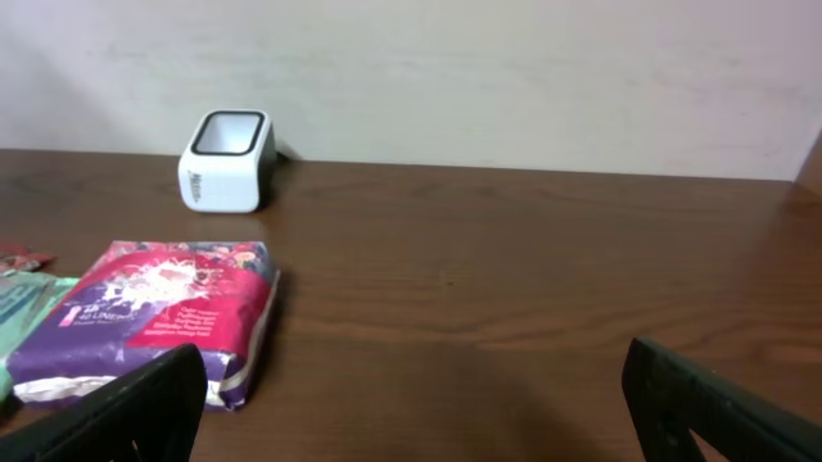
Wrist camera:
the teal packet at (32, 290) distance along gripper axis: 19 cm.
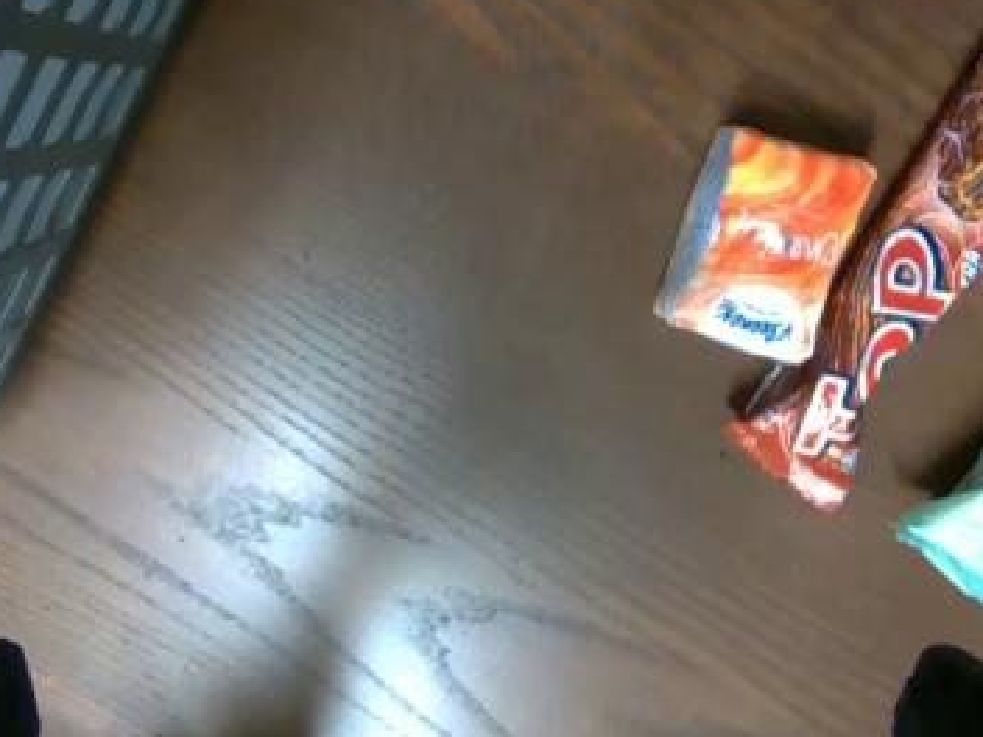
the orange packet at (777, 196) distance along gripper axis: 23 cm.
